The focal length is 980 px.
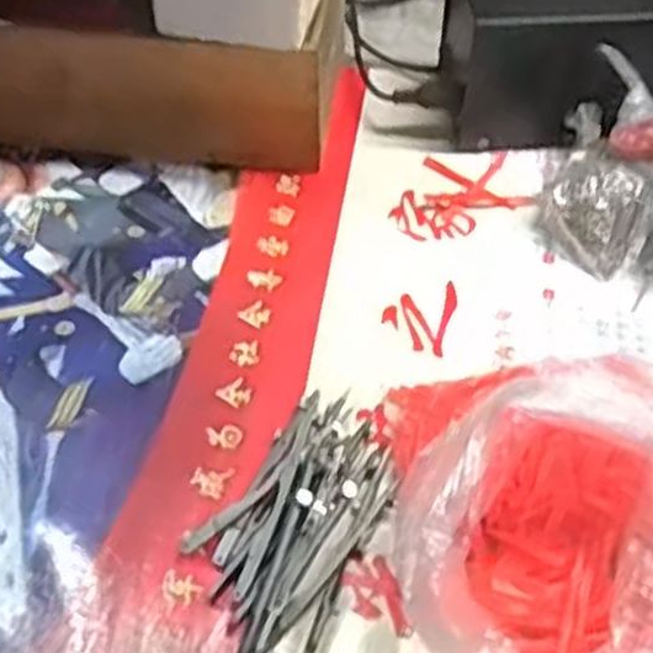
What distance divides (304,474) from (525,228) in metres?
0.226

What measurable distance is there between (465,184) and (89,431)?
279 millimetres

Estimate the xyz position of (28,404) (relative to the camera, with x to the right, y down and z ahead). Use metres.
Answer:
(-0.157, 0.041, 0.528)

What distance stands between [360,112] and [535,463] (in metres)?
0.306

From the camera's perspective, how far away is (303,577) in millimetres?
457

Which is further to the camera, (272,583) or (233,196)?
(233,196)

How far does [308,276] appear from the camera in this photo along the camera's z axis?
583 mm

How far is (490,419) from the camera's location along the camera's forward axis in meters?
0.410

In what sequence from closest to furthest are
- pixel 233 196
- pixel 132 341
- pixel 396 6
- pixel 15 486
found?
pixel 15 486 → pixel 132 341 → pixel 233 196 → pixel 396 6

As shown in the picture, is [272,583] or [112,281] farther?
[112,281]

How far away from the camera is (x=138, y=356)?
54.6cm

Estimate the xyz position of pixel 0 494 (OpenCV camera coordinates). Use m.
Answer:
(-0.160, 0.082, 0.494)

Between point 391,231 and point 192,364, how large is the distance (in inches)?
5.92

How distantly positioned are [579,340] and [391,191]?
0.157 meters

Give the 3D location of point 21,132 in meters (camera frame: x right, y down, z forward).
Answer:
(-0.198, -0.126, 0.640)

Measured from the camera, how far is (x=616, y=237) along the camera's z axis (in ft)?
1.878

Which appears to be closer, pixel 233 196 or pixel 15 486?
pixel 15 486

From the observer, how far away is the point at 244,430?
516 mm

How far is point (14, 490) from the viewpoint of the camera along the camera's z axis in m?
0.495

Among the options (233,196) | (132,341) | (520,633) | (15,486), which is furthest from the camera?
(233,196)

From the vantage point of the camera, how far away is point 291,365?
0.541 m

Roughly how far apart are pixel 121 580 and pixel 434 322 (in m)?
0.218

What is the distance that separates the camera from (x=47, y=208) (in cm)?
62.1
